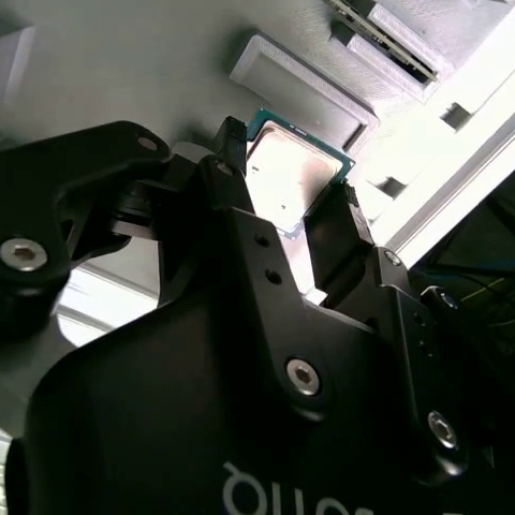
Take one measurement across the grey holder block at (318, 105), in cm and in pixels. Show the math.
Real size ≈ 5.7 cm
Edge pixels: (242, 55), (367, 137)
Size in the image = √((367 − 242)² + (137 − 55)²) = 149 px
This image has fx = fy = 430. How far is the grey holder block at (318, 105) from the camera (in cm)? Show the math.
Distance from the camera = focal length × real size / size in the image = 430 × 5.7 / 149 = 16.4 cm
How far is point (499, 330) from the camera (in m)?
1.440
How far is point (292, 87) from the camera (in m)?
0.157
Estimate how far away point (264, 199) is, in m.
0.156
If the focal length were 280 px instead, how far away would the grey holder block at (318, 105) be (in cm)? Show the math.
Distance from the camera = focal length × real size / size in the image = 280 × 5.7 / 149 = 10.7 cm
